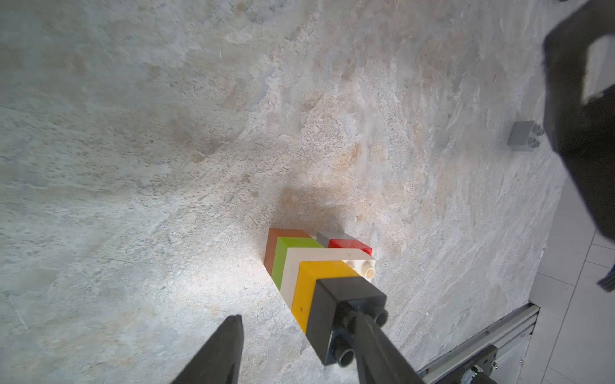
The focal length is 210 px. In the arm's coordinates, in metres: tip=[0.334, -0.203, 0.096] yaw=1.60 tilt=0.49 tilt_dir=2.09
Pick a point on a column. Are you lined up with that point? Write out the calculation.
Column: at (320, 276)
Where the gripper would land: (253, 246)
Gap right in the image ≈ 0.018 m
Gap up in the image ≈ 0.009 m, after correcting for the viewing angle (in raw pixels, the point is below the landing spot)
Image right, in the arm's axes = (cos(yaw), sin(yaw)) = (cos(1.60), sin(1.60)) = (-0.029, 1.000)
Image up, in the arm's axes = (-sin(yaw), cos(yaw)) = (-1.000, -0.029)
Move = gap right · image right + gap up · image up = 0.018 · (-0.029, 1.000) + 0.009 · (-1.000, -0.029) = (-0.010, 0.018) m
Target = tip + move = (0.334, -0.203) + (-0.010, 0.018) = (0.324, -0.185) m
Distance to move = √((-0.010)² + 0.018²) = 0.021 m
Lined up (within 0.02 m)? 0.021 ≥ 0.02, so no
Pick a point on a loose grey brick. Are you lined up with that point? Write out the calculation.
Loose grey brick: at (524, 136)
Where the gripper would land: (253, 246)
Gap right in the image ≈ 0.362 m
Gap up in the image ≈ 0.080 m
Image right, in the arm's axes = (cos(yaw), sin(yaw)) = (cos(1.60), sin(1.60)) = (-0.029, 1.000)
Image up, in the arm's axes = (-sin(yaw), cos(yaw)) = (-1.000, -0.029)
Move = gap right · image right + gap up · image up = 0.362 · (-0.029, 1.000) + 0.080 · (-1.000, -0.029) = (-0.090, 0.360) m
Target = tip + move = (0.334, -0.203) + (-0.090, 0.360) = (0.244, 0.157) m
Distance to move = √((-0.090)² + 0.360²) = 0.371 m
Lined up (within 0.02 m)? 0.371 ≥ 0.02, so no
